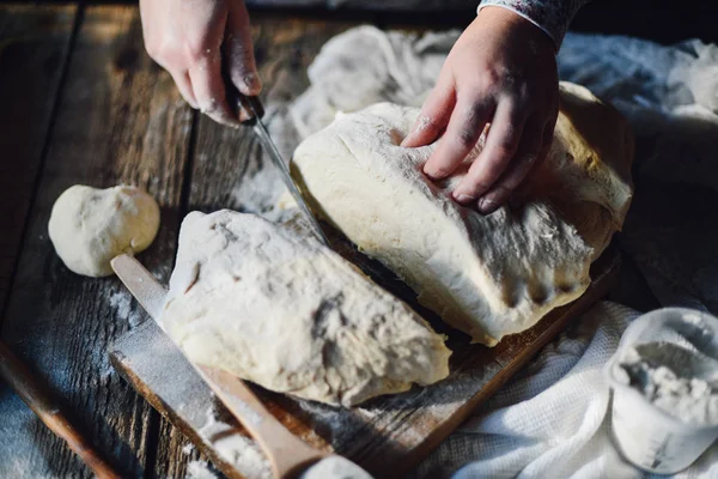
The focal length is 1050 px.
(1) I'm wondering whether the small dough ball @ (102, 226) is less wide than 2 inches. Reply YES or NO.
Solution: NO.
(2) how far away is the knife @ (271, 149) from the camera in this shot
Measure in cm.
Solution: Approx. 78.8 centimetres.
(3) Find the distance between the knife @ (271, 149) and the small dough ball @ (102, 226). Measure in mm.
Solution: Approx. 152 millimetres.
